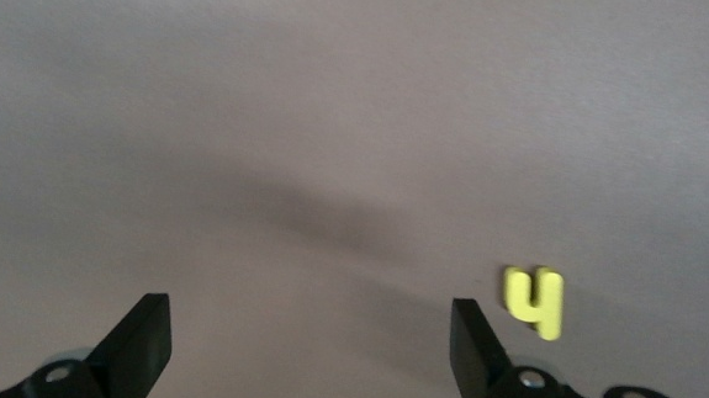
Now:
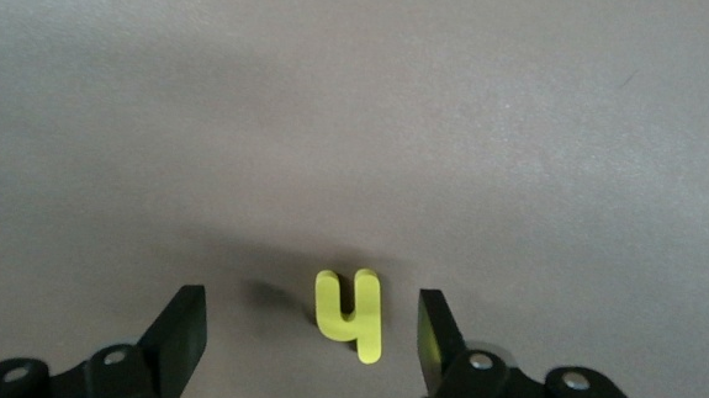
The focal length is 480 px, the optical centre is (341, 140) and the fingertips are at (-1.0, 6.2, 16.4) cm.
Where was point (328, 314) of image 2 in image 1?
[519, 301]
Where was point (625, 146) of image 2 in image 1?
out of view
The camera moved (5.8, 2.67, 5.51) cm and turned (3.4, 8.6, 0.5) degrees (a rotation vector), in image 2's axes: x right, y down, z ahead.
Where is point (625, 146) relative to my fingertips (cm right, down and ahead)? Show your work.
Match in image 1: out of view, so can't triangulate
Depth ~ 17.8 cm
Right of the camera ~ 10.7 cm
Down from the camera ~ 0.2 cm
From the fingertips = (right, down, depth) - fingertips = (10.7, 0.2, 17.8) - (-1.0, 6.2, 16.4) = (11.7, -6.0, 1.4) cm
Is that point where the fingertips would close? no
